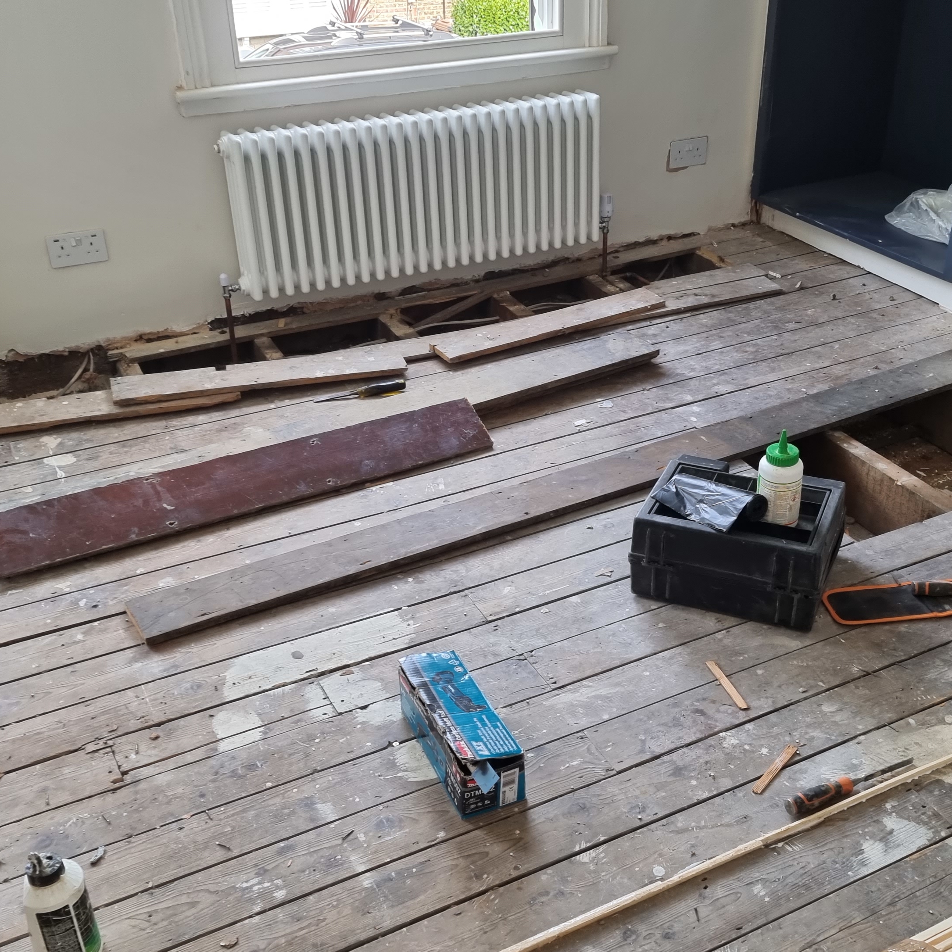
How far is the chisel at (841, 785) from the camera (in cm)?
196.1
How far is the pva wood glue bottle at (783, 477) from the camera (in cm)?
237.2
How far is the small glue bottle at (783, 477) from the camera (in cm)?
237.2
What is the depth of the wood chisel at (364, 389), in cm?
312.9
